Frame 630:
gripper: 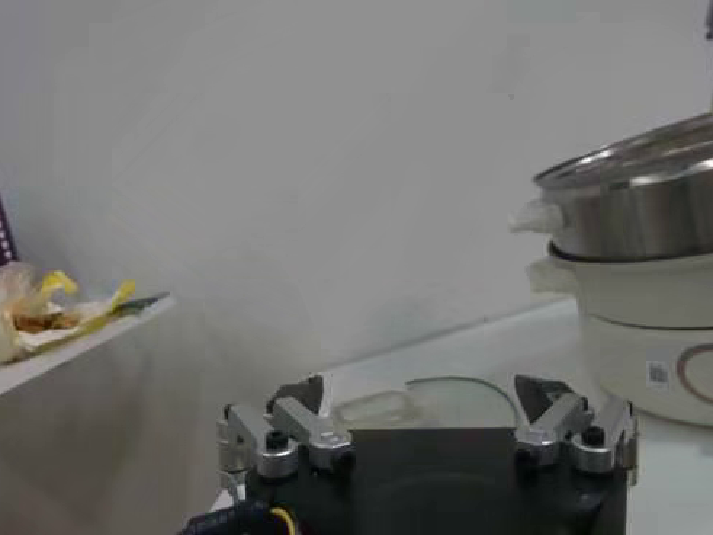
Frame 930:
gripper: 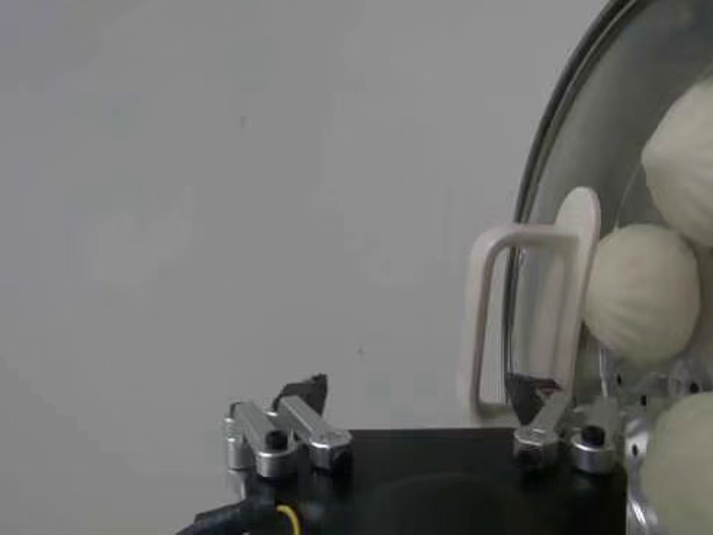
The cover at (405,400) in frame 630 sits 51.1 cm from the camera.
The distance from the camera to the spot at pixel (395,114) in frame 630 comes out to 73.9 cm.
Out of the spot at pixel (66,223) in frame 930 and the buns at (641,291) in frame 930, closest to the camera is the buns at (641,291) in frame 930.
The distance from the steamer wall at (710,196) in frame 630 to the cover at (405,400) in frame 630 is 33.7 cm.
